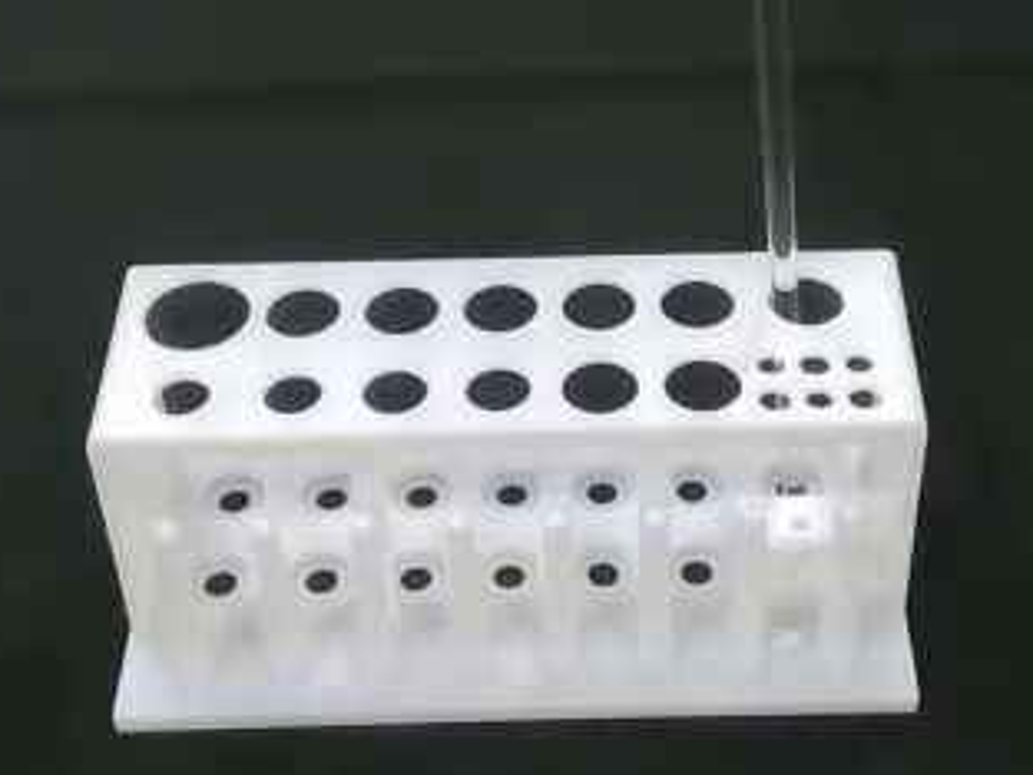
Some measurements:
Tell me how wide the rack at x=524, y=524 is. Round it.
13 centimetres
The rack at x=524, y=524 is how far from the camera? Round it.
57 centimetres
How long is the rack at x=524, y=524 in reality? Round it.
23 centimetres
